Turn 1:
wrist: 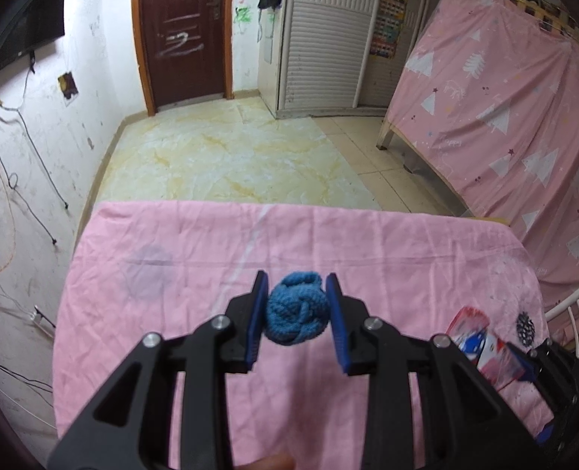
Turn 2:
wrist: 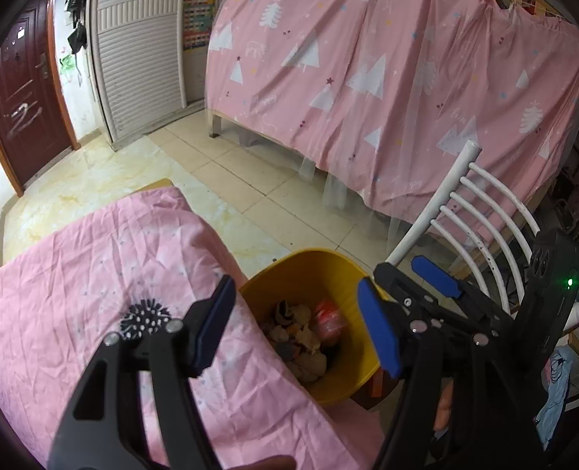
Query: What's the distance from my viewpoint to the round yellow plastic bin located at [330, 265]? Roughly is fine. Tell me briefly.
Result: Close to 38 centimetres.
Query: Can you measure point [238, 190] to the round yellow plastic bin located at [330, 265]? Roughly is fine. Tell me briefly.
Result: Somewhere around 105 centimetres.
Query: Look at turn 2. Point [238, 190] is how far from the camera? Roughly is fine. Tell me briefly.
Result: Close to 132 centimetres.
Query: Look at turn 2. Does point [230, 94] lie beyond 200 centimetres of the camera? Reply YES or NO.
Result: NO.
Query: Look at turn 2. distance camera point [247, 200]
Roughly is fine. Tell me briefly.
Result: 128 centimetres from the camera.
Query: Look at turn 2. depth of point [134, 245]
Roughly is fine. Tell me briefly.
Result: That's 20 centimetres.
